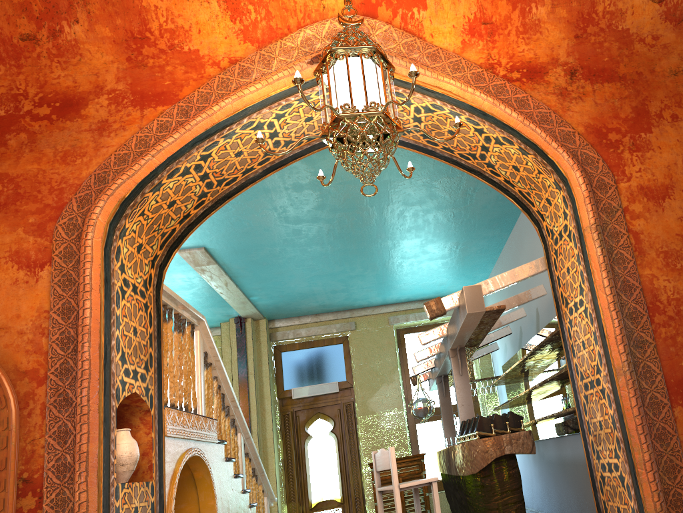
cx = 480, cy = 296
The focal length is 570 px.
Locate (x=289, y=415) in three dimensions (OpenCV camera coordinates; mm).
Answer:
(-3742, 2359, 11390)

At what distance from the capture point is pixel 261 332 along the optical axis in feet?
37.1

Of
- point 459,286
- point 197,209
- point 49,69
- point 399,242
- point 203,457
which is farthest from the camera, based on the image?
point 459,286

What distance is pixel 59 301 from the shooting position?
3862 millimetres

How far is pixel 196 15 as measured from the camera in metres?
4.41

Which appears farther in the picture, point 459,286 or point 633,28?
point 459,286

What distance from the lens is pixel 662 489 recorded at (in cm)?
406

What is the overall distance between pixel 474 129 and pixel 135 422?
12.2ft

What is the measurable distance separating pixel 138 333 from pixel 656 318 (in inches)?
161

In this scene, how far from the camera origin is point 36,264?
12.9 feet

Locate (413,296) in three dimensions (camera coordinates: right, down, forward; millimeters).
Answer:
(-1366, -8, 11883)

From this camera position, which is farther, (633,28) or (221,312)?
(221,312)

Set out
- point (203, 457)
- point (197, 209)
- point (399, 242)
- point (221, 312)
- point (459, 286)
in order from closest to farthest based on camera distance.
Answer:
point (197, 209) < point (203, 457) < point (399, 242) < point (221, 312) < point (459, 286)

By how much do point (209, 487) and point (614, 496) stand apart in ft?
13.4

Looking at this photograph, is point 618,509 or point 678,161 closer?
point 618,509

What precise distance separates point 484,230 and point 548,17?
14.1 ft

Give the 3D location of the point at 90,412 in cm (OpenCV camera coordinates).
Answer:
(-249, 74, 366)

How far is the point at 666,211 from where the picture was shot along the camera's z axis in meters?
4.74

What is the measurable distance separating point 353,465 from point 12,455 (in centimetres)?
810

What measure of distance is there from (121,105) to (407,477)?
8151 mm

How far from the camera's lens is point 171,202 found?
4736 millimetres

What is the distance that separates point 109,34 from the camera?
14.2ft

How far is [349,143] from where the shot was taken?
11.1ft
